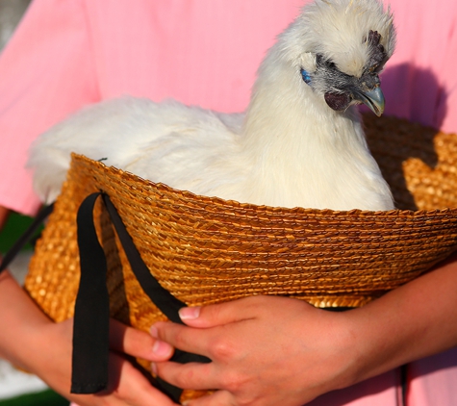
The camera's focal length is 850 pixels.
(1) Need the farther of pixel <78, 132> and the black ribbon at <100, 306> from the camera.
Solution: pixel <78, 132>
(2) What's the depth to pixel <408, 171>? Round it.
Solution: 81 cm
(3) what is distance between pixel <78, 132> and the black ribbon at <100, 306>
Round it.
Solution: 21 cm
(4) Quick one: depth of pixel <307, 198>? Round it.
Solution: 72 cm
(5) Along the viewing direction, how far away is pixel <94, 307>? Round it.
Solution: 72 cm
